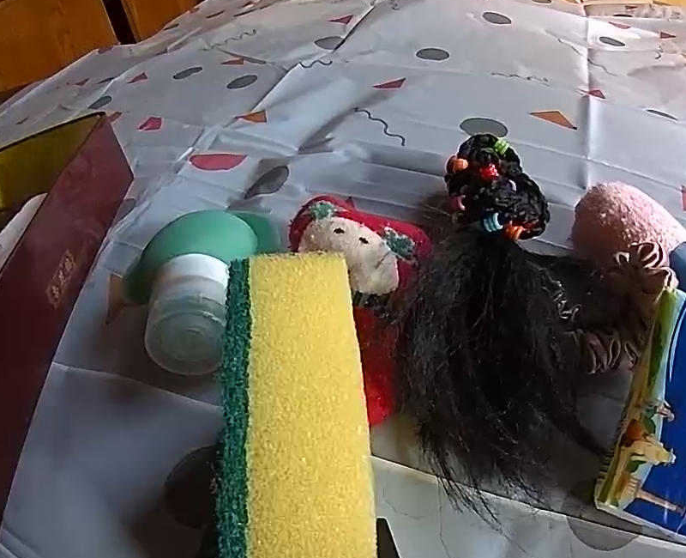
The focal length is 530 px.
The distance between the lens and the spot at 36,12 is 37 inches.
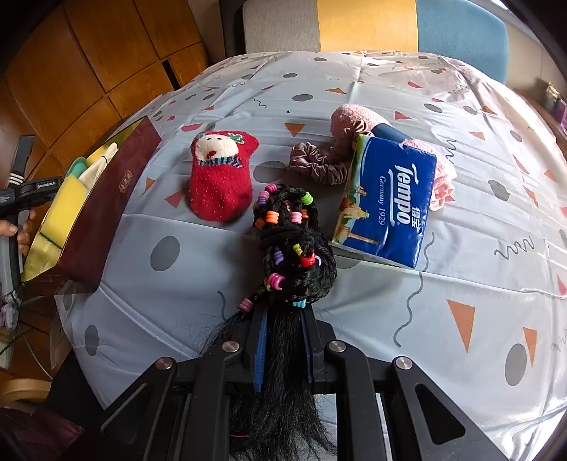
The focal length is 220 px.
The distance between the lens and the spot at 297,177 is 7 inches.
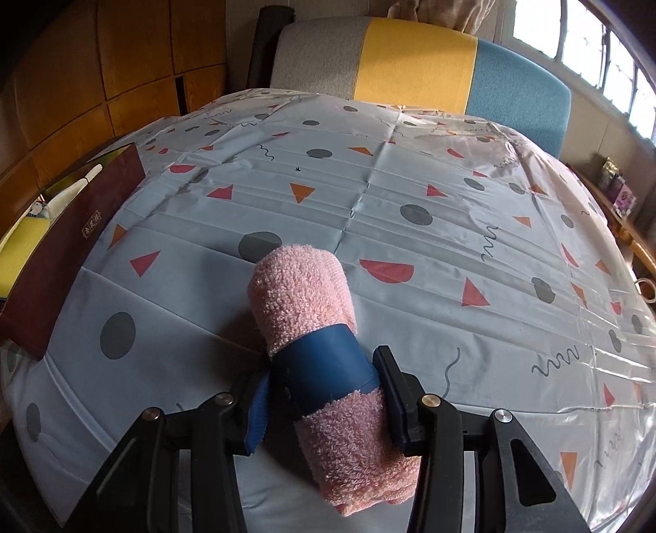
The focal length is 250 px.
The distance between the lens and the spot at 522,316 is 6 inches.
